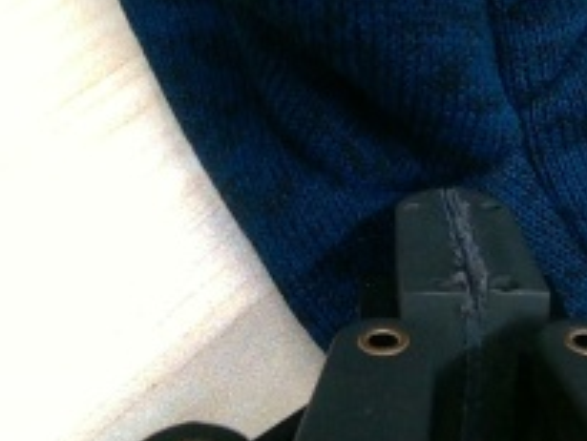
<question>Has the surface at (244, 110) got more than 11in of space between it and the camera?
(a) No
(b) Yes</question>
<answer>a</answer>
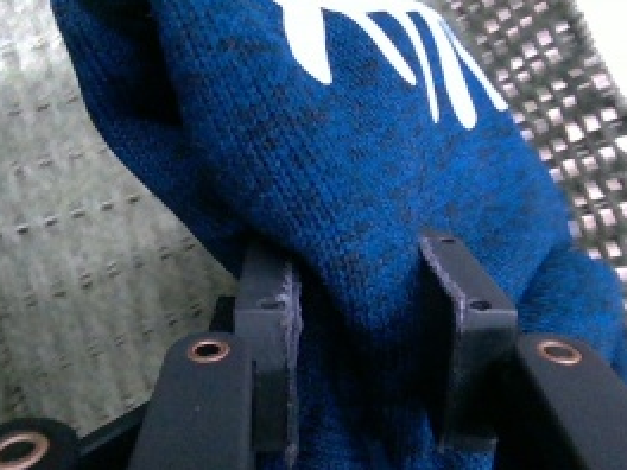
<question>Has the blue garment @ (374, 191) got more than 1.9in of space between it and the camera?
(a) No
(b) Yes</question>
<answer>b</answer>
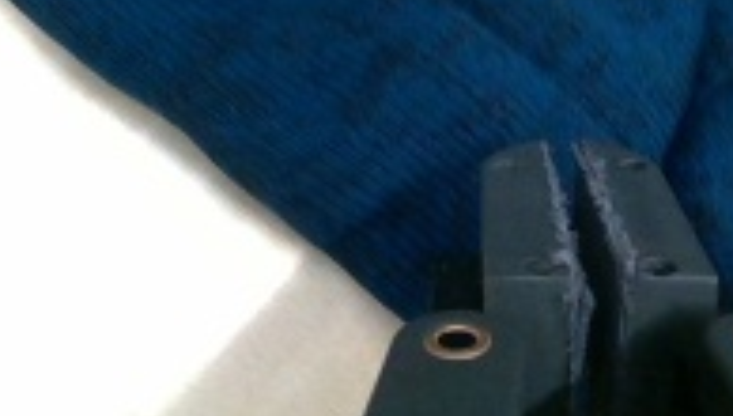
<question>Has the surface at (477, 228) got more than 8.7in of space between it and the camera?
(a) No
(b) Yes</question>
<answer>a</answer>
